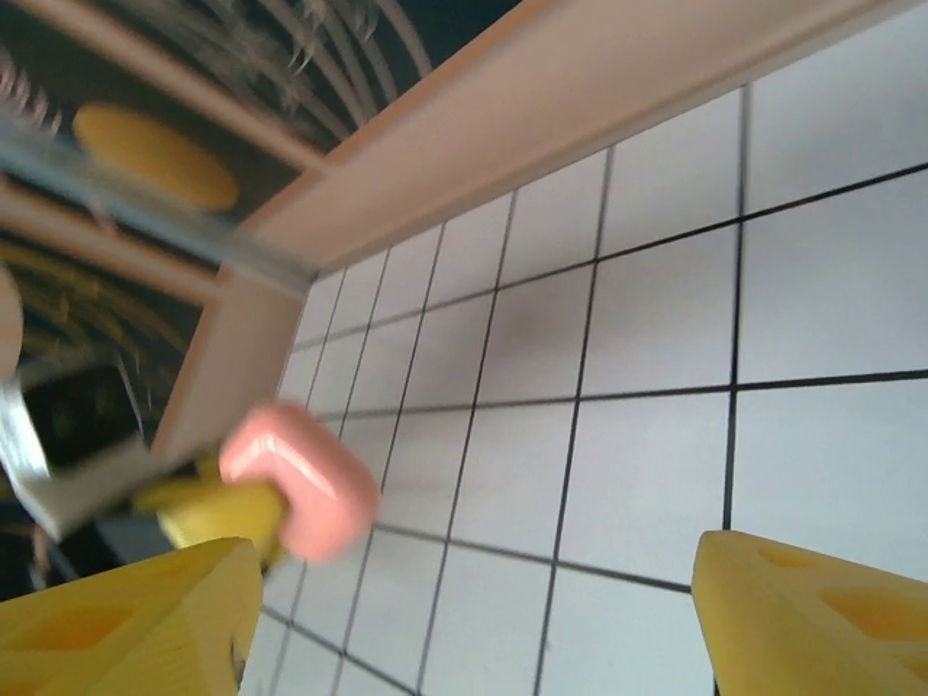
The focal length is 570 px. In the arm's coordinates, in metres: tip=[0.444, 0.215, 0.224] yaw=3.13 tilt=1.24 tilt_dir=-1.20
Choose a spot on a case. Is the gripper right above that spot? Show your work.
Case: pixel (300, 479)
Spot straight below the gripper: (899, 658)
Error right in the image: about -0.107 m
Error up in the image: about 0.053 m
Image right, in the arm's axes = (cos(yaw), sin(yaw)) = (cos(3.13), sin(3.13)) = (-1.000, 0.012)
Image up, in the arm's axes = (-sin(yaw), cos(yaw)) = (-0.012, -1.000)
Move = error right * image right + error up * image up = -0.107 * (-1.000, 0.012) + 0.053 * (-0.012, -1.000) = (0.106, -0.054) m
Target = tip + move = (0.444, 0.215) + (0.106, -0.054) = (0.550, 0.161) m
Length of the move = sqrt(0.106^2 + (-0.054)^2) = 0.119 m
Lined up (within 0.02 m)? 0.119 >= 0.02, so no
